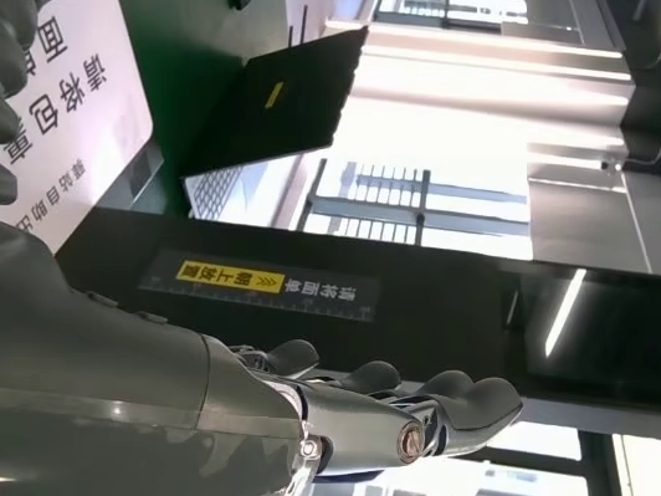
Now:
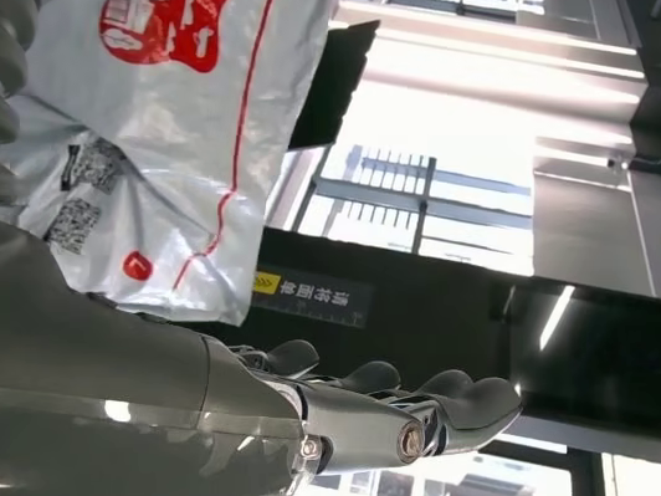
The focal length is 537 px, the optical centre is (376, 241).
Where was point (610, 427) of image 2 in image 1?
[633, 408]
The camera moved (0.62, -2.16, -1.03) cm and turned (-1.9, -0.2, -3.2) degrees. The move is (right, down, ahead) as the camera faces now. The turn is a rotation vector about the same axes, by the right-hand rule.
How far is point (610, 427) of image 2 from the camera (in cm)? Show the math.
Match in image 1: (633, 408)
Lens distortion: small
Corrected for the turn = (633, 408) rotated by (1.9, 0.2, 3.2) degrees = (624, 403)
Disparity in y = 403 - 427 = -24 px
Pixels from centre = 403 - 241 = 162 px
Depth = (focal length * move down - pixels from centre * move ahead) / disparity = (537 * (-2.16) - 162 * (-1.03)) / (-24) = (-1159.92 - (-166.86)) / (-24) = -993.06 / (-24) = 41.4 cm
